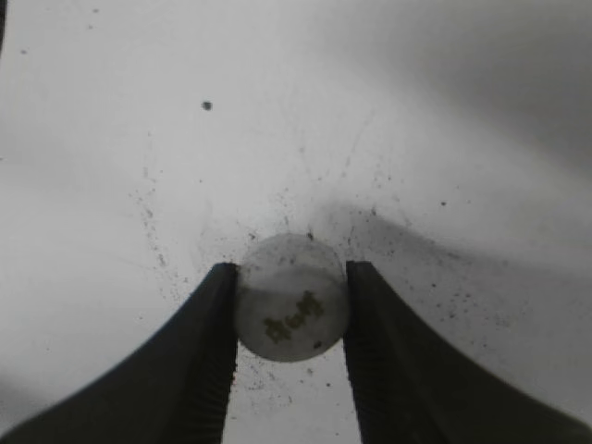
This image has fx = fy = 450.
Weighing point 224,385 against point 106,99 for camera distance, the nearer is point 224,385.
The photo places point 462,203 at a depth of 0.12 meters.
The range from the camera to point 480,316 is 0.14 meters.
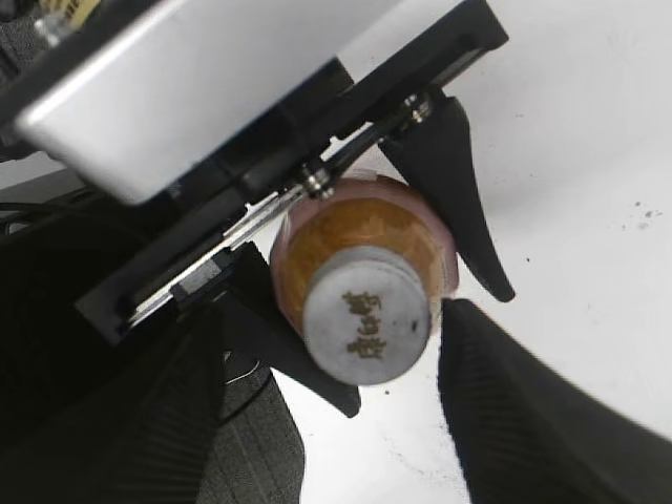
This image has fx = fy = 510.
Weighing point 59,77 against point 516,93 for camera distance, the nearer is point 59,77.
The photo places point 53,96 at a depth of 0.08 meters.
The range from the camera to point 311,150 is 0.14 meters.
